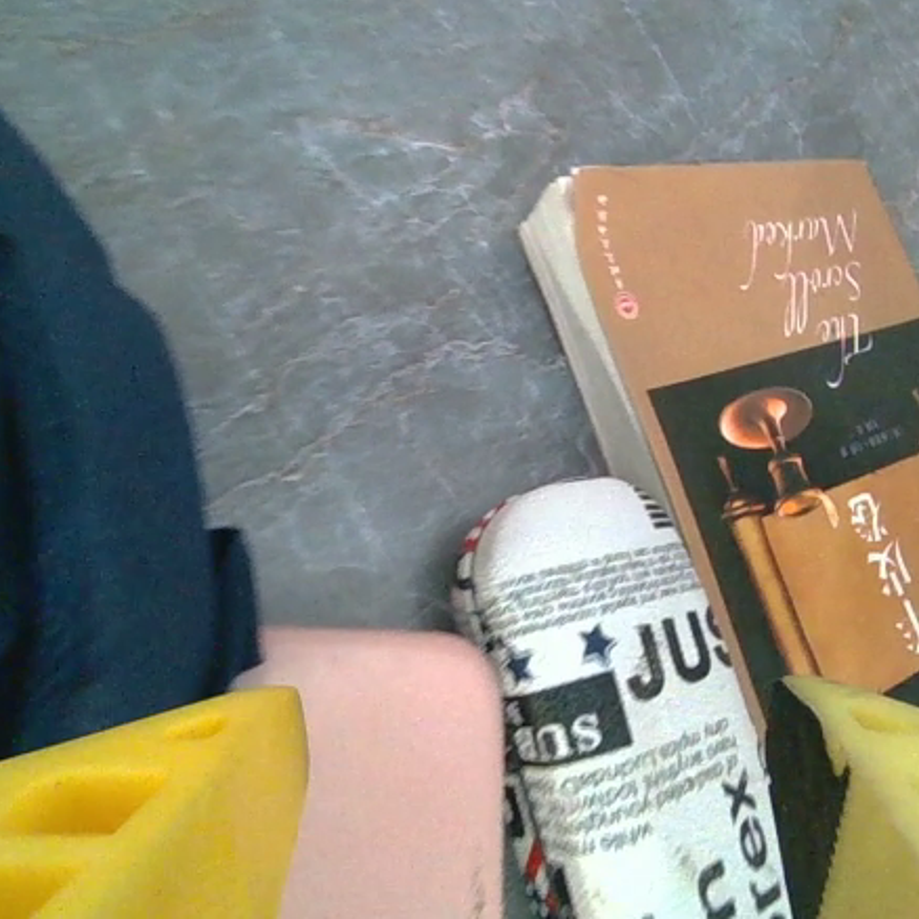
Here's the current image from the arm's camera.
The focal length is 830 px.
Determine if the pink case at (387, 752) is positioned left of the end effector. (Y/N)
Y
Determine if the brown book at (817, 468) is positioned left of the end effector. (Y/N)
N
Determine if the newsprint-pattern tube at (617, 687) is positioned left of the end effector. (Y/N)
N
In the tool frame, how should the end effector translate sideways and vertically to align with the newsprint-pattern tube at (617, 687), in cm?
right by 1.9 centimeters, down by 6.1 centimeters
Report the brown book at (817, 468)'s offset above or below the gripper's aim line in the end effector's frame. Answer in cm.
down by 4.9 centimeters
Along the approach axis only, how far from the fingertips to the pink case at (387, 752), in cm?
4.8 centimeters
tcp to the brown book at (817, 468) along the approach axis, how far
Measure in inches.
5.8 inches
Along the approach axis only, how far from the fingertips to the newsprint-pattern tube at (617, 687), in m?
0.069 meters
